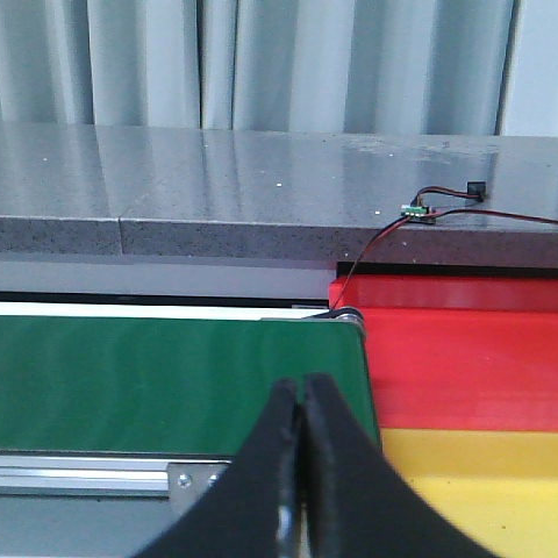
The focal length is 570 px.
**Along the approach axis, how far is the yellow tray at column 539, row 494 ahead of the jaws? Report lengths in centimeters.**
19.2 centimeters

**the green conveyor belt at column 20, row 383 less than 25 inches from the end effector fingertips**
Yes

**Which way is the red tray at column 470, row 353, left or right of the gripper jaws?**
Right

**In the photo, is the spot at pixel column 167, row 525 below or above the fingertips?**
Below

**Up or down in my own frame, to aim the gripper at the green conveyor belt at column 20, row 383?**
Down

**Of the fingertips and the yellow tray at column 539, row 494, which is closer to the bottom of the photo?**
The yellow tray at column 539, row 494

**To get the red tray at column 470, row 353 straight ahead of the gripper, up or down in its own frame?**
Down

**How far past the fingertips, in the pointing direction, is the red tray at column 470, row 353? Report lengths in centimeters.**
36.5 centimeters

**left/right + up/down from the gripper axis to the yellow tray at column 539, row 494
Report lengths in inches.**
5.8 inches right and 7.5 inches down

